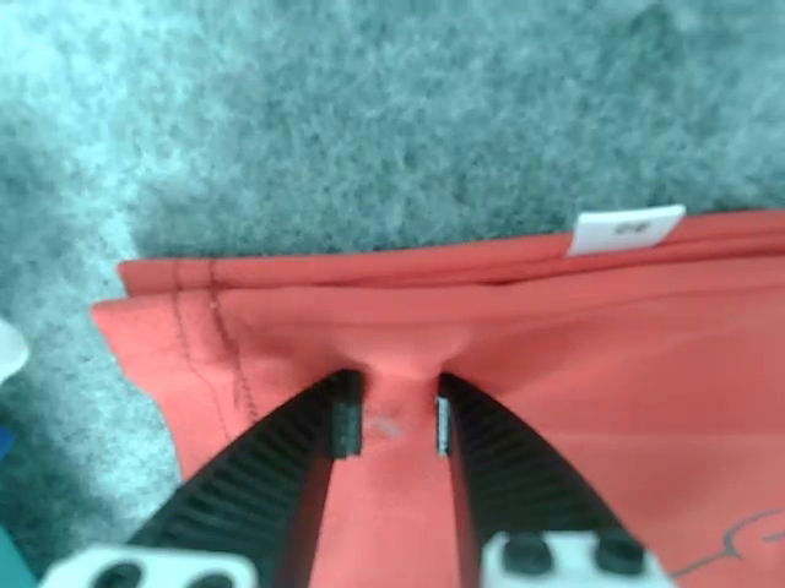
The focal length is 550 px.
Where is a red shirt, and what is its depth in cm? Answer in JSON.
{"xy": [515, 331], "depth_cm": 11.7}
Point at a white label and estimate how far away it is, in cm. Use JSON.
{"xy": [628, 228], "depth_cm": 10.6}
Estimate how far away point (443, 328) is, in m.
0.116
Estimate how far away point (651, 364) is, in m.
0.122
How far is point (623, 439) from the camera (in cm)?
13.2
